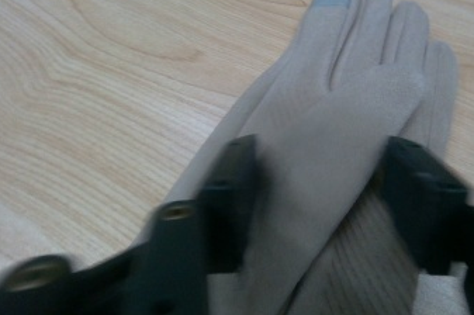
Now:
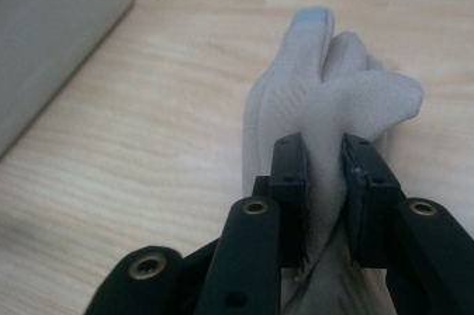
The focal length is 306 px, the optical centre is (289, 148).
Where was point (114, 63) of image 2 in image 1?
out of view
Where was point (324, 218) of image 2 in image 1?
moved
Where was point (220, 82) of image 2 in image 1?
[44, 48]
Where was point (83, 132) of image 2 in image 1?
out of view
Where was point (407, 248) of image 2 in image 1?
on the gripper
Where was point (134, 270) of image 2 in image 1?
on the gripper
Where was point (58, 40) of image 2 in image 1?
out of view
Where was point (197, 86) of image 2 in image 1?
[13, 45]
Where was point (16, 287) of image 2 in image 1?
out of view
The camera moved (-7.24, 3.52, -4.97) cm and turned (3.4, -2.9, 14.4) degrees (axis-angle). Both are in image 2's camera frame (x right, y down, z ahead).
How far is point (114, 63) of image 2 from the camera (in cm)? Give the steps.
Match in image 1: out of view, so can't triangulate
Depth by eye: about 23.7 cm
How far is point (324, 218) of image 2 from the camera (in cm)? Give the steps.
Match in image 1: it moved, so can't triangulate
Depth by eye: about 9.3 cm
